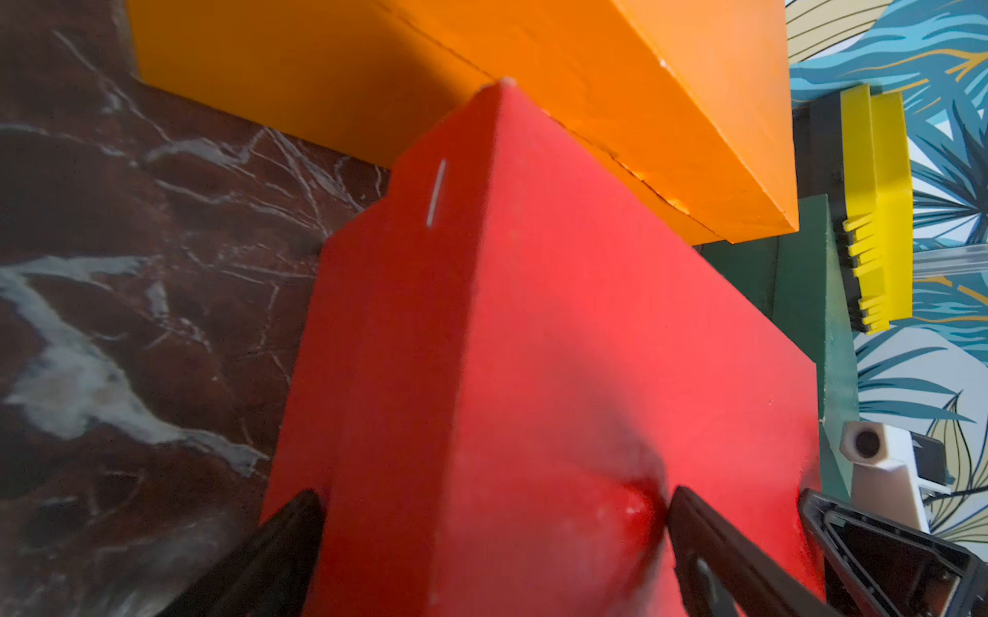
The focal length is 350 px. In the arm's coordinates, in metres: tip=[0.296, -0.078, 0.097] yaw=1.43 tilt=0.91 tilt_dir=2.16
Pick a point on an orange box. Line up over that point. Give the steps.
Orange box: pixel (660, 78)
Where the gripper would land: (493, 503)
Gap right in the picture: about 0.036 m
Gap up in the picture: about 0.115 m
Picture right, in the arm's axes = (cos(yaw), sin(yaw)) = (cos(1.43), sin(1.43)) = (0.140, 0.990)
Picture up, in the arm's axes = (-sin(yaw), cos(yaw)) = (-0.990, 0.140)
Move = gap right * picture right + gap up * picture up = 0.036 * (0.140, 0.990) + 0.115 * (-0.990, 0.140) = (-0.109, 0.052) m
Goal = tip + move = (0.296, -0.078) + (-0.109, 0.052) = (0.187, -0.026) m
Distance to move = sqrt((-0.109)^2 + 0.052^2) = 0.121 m
Lined up already (within 0.02 m)? 0.121 >= 0.02, so no
